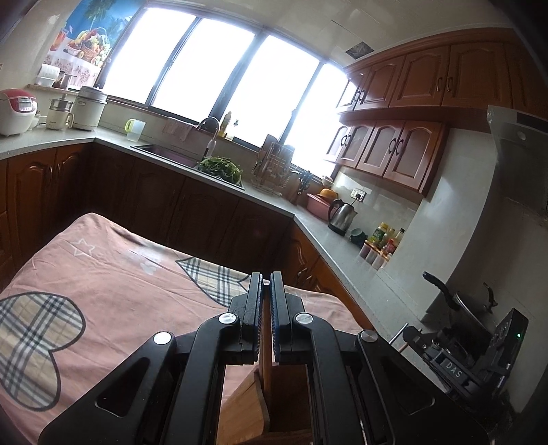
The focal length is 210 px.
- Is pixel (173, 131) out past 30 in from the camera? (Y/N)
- Y
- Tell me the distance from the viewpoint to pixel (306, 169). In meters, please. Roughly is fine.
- Approx. 2.00 m
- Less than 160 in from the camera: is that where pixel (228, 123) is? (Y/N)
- Y
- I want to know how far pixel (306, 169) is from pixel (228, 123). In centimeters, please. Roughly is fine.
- Approx. 86 cm
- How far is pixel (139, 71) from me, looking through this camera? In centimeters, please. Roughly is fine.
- Approx. 137 cm
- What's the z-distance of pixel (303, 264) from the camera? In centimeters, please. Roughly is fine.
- Approx. 106 cm
